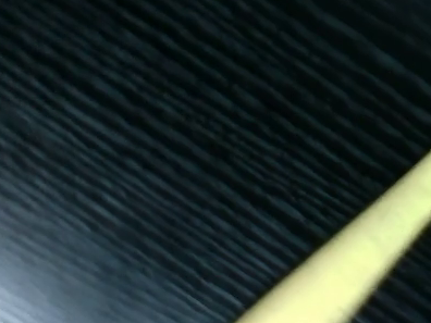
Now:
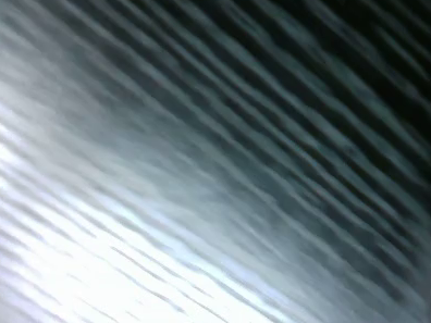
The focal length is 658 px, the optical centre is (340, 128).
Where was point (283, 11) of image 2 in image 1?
[217, 160]
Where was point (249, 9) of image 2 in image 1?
[199, 162]
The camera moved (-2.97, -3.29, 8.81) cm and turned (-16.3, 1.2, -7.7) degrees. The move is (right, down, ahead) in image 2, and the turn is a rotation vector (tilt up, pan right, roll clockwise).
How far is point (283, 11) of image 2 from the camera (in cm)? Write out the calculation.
Same point in image 1: (217, 160)
Lens distortion: small
Corrected for the turn = (217, 160) rotated by (16.3, -1.2, 7.7) degrees = (208, -49)
Parallax in x = 208 − 283 = -75 px
Pixels from centre = 208 − 340 = -132 px
Depth = (focal length × move right − pixels from centre × move ahead) / parallax = (658 × (-2.97) − (-132) × 8.81) / (-75) = (-1954.26 − (-1162.92)) / (-75) = -791.34 / (-75) = 10.6 cm
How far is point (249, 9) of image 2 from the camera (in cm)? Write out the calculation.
Same point in image 1: (199, 162)
Lens distortion: small
Corrected for the turn = (199, 162) rotated by (16.3, -1.2, 7.7) degrees = (189, -49)
Parallax in x = 189 − 249 = -60 px
Pixels from centre = 189 − 340 = -151 px
Depth = (focal length × move right − pixels from centre × move ahead) / parallax = (658 × (-2.97) − (-151) × 8.81) / (-60) = (-1954.26 − (-1330.31)) / (-60) = -623.95 / (-60) = 10.4 cm
